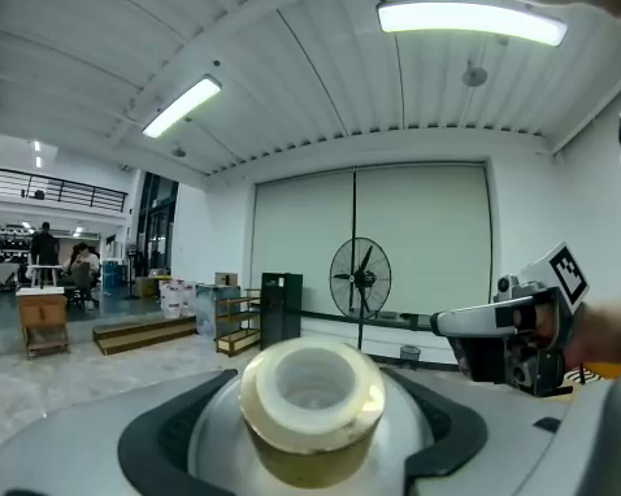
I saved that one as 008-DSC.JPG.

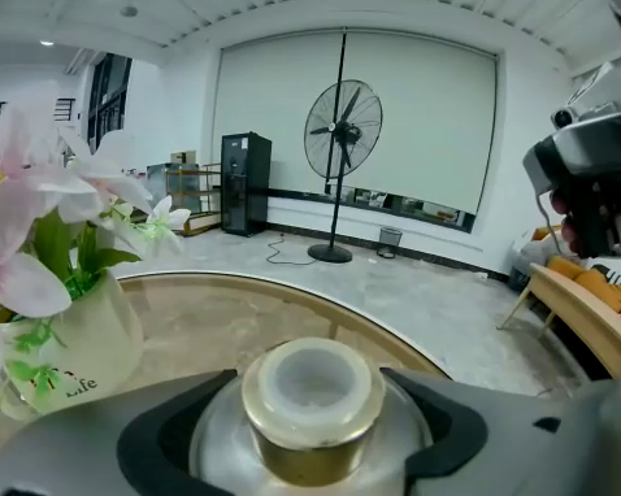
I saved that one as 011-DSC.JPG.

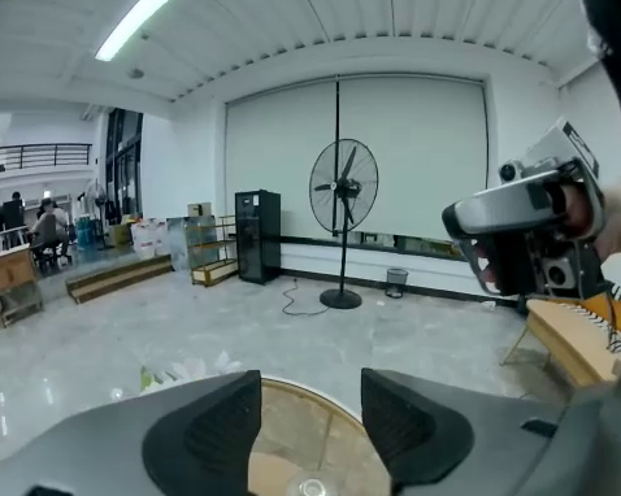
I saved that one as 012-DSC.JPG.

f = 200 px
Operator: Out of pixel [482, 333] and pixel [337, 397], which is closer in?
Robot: pixel [337, 397]
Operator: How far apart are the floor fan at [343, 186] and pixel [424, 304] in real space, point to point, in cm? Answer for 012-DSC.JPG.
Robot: 143 centimeters
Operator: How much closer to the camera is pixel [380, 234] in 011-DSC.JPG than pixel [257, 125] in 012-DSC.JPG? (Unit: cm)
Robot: 61 centimeters
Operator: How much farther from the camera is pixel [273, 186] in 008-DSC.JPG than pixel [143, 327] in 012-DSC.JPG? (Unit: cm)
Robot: 216 centimeters
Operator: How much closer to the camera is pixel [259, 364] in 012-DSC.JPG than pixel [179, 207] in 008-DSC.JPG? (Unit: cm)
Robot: 328 centimeters
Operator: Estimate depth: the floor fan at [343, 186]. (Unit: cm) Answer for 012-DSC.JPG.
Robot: 168 centimeters
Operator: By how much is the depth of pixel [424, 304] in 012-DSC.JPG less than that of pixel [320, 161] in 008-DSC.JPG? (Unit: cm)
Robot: 96 centimeters
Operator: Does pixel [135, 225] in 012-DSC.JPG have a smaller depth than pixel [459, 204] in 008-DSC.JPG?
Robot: no
